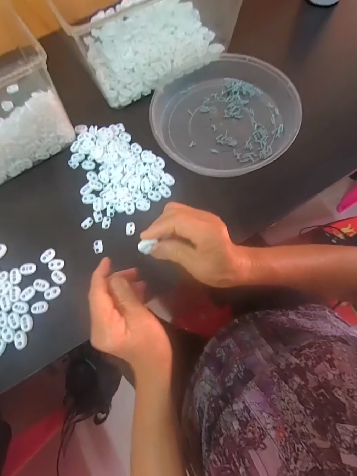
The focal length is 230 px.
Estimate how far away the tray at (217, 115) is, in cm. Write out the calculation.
Opposite edges: (148, 115), (302, 115)
Real size ≈ 26.3 cm
Apparent size = 302 − 148 = 154 px
Depth = focal length × real size ÷ apparent size = 230 × 26.3 ÷ 154 = 39.3 cm
